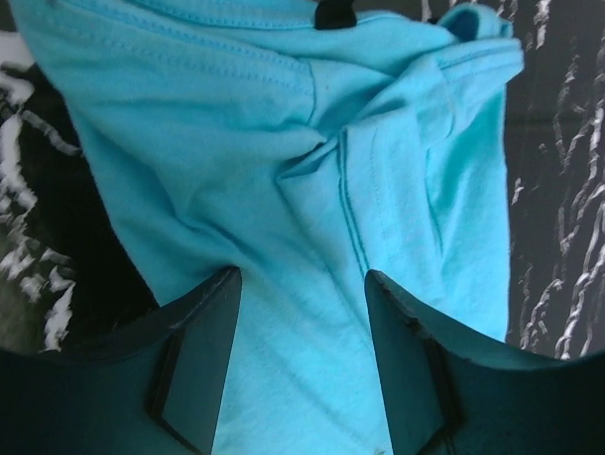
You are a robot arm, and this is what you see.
In camera coordinates, point (415, 326) has a depth of 8.8 cm.
In camera coordinates, point (335, 327) has a depth of 16.8 cm.
In camera coordinates, point (265, 98) has a depth of 13.6 cm.
In camera coordinates, point (3, 175) has a depth of 11.1 cm.
